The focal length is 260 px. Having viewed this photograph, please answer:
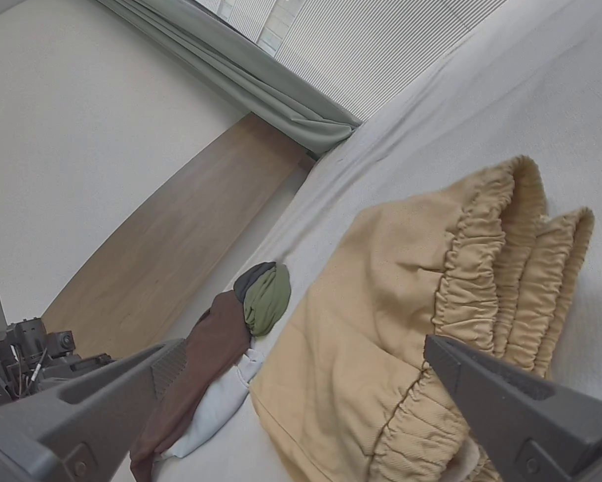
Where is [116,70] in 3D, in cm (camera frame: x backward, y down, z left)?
(-100.7, -88.7, 100.8)

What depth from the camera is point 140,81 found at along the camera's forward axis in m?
1.064

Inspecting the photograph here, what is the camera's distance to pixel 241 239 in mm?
1088

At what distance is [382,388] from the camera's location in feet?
0.366

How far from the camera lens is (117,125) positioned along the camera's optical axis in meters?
0.961

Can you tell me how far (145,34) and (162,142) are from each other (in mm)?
887

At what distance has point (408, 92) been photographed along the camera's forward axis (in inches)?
28.34

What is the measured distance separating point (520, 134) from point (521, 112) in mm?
39

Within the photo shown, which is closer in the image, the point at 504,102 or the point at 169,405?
the point at 504,102

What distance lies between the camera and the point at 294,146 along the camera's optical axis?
132.4 centimetres

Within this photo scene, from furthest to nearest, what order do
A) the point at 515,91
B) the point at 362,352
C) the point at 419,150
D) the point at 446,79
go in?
the point at 446,79 → the point at 419,150 → the point at 515,91 → the point at 362,352

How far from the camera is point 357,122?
3.628 ft

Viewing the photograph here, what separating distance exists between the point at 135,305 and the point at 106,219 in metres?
0.361

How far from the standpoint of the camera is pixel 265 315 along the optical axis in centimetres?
40.1

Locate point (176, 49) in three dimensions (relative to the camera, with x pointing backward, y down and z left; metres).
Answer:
(-1.069, -1.013, 0.680)

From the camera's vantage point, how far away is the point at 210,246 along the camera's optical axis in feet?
3.255

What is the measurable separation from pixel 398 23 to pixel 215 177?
100.8 cm

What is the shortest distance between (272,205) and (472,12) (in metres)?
1.167

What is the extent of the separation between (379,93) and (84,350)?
154.9 cm

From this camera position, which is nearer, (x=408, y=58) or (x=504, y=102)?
(x=504, y=102)

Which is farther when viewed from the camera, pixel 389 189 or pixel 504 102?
pixel 389 189

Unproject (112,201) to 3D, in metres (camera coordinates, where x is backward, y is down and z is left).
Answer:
(-0.883, -0.143, 0.761)

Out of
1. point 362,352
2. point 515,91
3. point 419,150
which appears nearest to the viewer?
point 362,352
